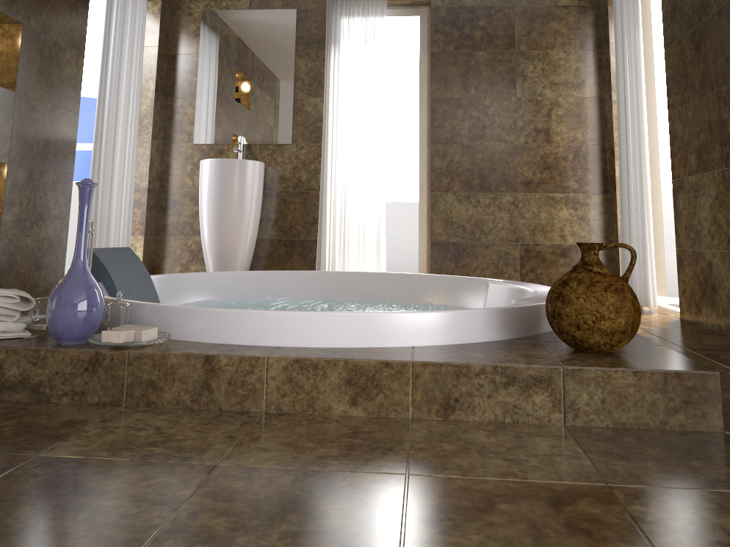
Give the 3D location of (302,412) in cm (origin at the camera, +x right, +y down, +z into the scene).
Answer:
(-14, 30, 155)

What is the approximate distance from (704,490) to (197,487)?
0.83m

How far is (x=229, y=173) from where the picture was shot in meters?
4.34

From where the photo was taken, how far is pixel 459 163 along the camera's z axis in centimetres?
463

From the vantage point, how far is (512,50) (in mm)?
4534

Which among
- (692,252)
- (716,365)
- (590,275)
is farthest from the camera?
(692,252)

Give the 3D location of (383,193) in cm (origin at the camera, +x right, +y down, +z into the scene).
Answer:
(14, -58, 468)

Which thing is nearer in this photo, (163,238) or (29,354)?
(29,354)

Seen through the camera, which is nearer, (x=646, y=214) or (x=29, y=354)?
(x=29, y=354)

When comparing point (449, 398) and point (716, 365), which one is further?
point (716, 365)

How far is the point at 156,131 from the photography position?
4.70 meters

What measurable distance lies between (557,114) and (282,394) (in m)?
3.68

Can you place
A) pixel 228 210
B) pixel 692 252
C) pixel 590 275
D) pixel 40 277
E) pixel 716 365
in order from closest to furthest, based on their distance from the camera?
pixel 590 275
pixel 716 365
pixel 692 252
pixel 40 277
pixel 228 210

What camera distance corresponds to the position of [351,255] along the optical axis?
15.4 feet

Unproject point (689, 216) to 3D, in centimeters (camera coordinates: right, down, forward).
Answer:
(161, -28, 315)

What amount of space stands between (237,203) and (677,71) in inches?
112

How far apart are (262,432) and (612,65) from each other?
3903 millimetres

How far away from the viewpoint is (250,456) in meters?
1.27

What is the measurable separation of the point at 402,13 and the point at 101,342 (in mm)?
3906

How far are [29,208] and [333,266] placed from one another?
2.07m

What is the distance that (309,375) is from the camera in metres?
1.54

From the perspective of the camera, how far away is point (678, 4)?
10.1ft

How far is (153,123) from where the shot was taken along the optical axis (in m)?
4.64
